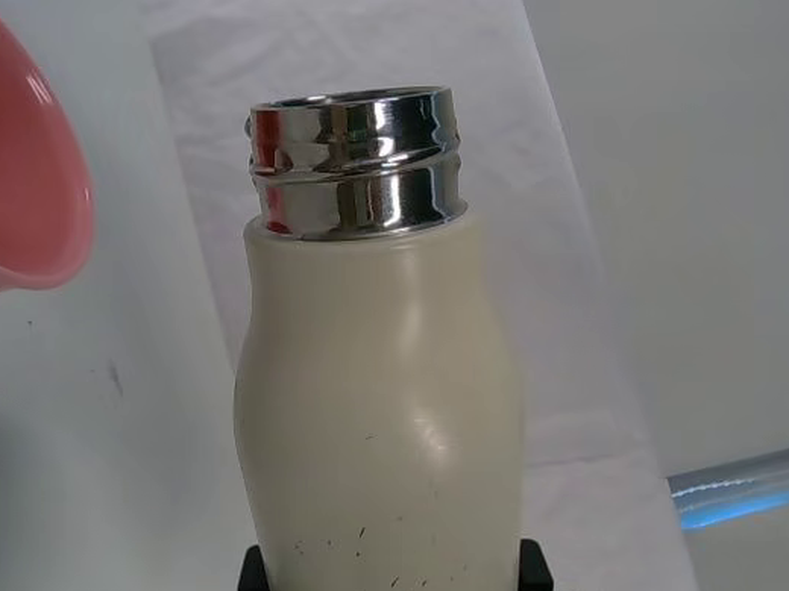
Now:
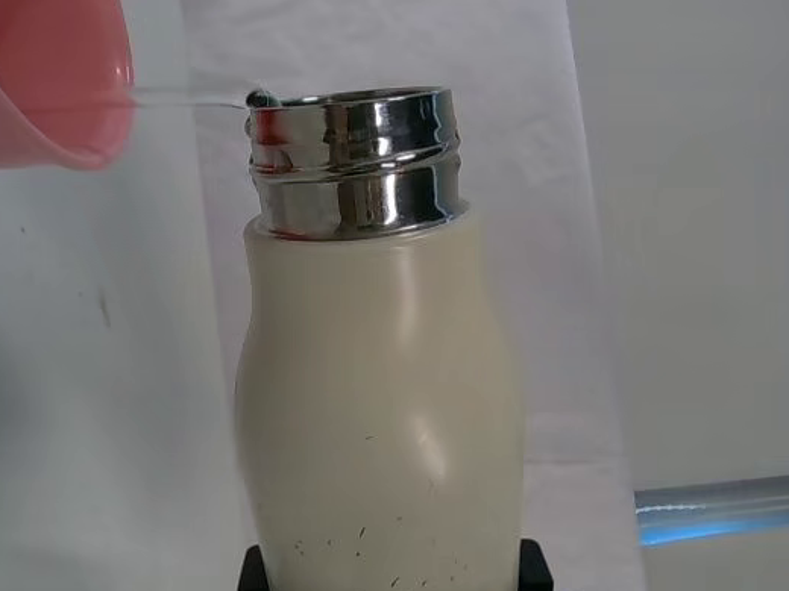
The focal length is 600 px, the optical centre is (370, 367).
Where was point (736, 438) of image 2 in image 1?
[770, 408]
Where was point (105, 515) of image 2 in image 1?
[137, 570]
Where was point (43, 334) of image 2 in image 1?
[58, 412]
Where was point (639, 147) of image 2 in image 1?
[626, 133]
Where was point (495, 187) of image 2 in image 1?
[481, 199]
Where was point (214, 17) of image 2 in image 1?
[193, 80]
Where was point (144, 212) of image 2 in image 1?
[145, 280]
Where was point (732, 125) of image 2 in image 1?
[717, 96]
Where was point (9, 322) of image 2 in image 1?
[25, 407]
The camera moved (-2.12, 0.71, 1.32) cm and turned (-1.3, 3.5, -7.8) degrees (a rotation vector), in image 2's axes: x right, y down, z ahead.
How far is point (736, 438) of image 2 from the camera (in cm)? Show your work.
Match in image 1: (770, 408)
Lens distortion: small
Without the rotation = (770, 408) rotated by (1.3, -3.5, 7.8) degrees = (711, 442)
Shift in x = 711 - 736 = -25 px
Pixels from centre = 711 - 370 = 341 px
Depth = (focal length * move right - pixels from centre * move ahead) / shift = (600 * (-2.12) - 341 * 1.32) / (-25) = (-1272 - 450.12) / (-25) = -1722.12 / (-25) = 68.9 cm
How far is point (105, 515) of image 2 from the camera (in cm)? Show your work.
Match in image 1: (137, 570)
Lens distortion: small
Without the rotation = (137, 570) rotated by (1.3, -3.5, 7.8) degrees = (70, 524)
Shift in x = 70 - 105 = -35 px
Pixels from centre = 70 - 370 = -300 px
Depth = (focal length * move right - pixels from centre * move ahead) / shift = (600 * (-2.12) - (-300) * 1.32) / (-35) = (-1272 - (-396)) / (-35) = -876 / (-35) = 25.0 cm
